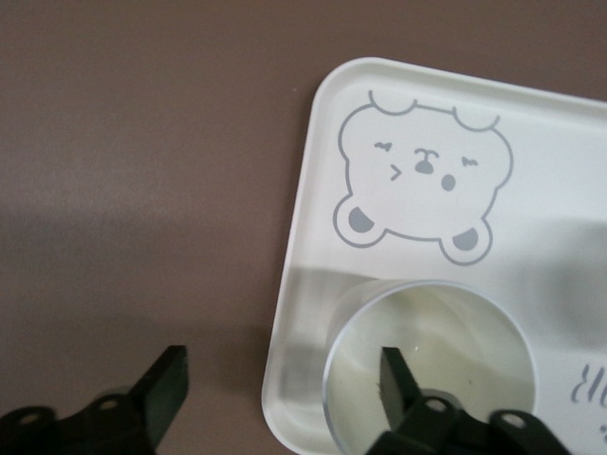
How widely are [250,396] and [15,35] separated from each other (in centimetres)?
24.5

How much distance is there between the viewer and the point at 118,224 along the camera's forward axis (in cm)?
20.8

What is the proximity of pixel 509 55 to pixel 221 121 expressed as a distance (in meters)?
0.18

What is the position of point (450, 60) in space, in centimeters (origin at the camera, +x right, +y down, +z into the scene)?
(8.5, -10.2, 21.7)

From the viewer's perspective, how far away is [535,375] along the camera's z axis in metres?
0.13

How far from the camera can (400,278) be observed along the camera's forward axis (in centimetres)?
21.1

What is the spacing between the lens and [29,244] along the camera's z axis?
206 mm

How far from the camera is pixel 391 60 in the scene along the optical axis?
215 millimetres

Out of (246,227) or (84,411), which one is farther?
(246,227)

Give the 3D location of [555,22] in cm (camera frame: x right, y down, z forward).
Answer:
(14.9, -12.6, 21.9)

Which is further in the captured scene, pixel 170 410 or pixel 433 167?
pixel 433 167

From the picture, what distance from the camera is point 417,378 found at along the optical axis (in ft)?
0.66

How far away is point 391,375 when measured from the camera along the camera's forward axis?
0.13 meters

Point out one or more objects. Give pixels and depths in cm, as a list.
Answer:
- tray (303, 237): 20.8 cm
- cup (447, 360): 18.9 cm

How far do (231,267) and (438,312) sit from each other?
11.7 centimetres

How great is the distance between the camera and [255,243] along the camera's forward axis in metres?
0.21

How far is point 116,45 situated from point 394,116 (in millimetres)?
165
